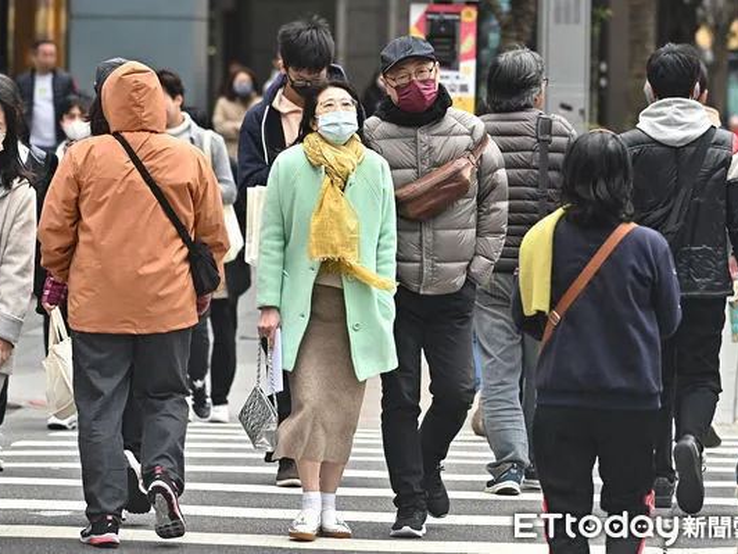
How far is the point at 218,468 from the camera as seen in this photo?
21.9 m

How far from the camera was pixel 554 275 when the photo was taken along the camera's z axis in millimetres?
14229

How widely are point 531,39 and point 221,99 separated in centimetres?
387

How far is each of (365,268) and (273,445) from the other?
1319 mm

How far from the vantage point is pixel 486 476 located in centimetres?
2164

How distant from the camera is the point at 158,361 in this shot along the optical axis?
16.8 meters

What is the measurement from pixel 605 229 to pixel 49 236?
3197 mm

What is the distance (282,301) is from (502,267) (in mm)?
2943

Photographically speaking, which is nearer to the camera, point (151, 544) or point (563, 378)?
point (563, 378)

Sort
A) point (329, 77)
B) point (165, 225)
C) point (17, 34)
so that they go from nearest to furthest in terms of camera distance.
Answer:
point (165, 225)
point (329, 77)
point (17, 34)

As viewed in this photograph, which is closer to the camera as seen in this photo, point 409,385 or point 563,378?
point 563,378

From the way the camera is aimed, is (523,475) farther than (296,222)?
Yes

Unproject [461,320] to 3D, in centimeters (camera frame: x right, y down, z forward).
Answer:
(39, 18, 1789)

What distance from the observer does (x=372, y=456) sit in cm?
2347

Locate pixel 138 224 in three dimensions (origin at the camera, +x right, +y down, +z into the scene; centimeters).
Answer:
(-90, -21, 1654)

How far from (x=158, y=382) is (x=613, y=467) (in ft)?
10.4

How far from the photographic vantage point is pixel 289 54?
19842 millimetres

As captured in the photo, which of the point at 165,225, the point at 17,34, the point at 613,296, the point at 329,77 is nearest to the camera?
the point at 613,296

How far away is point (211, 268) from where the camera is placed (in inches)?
664

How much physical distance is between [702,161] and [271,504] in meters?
2.57

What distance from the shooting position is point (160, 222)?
16590 millimetres

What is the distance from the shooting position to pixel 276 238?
17.2 metres

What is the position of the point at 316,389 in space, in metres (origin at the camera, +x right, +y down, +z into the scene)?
(-0.21, 0.46, 17.31)
